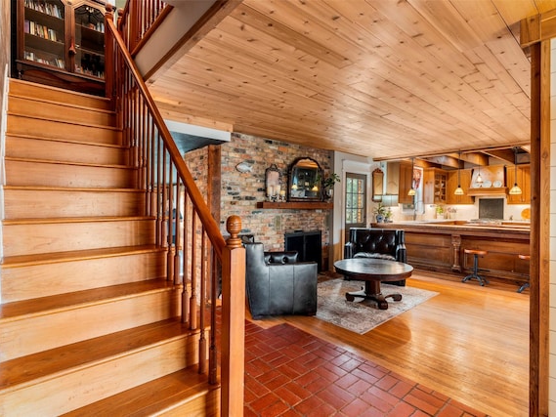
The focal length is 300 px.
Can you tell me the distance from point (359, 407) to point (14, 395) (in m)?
1.96

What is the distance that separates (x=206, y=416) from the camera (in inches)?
60.9

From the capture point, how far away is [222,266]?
1508 mm

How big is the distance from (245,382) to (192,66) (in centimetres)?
261

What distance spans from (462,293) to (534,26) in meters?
4.14

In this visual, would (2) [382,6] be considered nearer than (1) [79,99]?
Yes

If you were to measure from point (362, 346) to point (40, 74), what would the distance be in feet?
17.0

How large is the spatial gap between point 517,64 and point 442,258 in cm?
458

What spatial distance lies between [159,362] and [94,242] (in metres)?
0.95

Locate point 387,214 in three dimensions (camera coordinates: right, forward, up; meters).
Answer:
(2.76, 7.64, -0.15)

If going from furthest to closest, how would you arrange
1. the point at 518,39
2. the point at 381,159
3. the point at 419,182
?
the point at 419,182 > the point at 381,159 > the point at 518,39

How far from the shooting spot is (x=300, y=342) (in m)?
3.04

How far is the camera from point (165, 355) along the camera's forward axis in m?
1.64

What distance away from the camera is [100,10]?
441cm

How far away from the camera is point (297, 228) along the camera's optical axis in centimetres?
576

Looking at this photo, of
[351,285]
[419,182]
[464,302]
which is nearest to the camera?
[464,302]

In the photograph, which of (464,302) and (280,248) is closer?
(464,302)

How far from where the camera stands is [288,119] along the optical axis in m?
4.07

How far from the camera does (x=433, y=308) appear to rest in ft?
13.5

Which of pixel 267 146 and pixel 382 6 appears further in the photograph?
pixel 267 146

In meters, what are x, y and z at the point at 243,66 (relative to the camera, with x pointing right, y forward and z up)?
(-0.29, 2.50, 1.19)

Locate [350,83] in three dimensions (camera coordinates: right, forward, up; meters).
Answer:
(0.67, 2.81, 1.17)

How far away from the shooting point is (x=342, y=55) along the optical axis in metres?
2.29
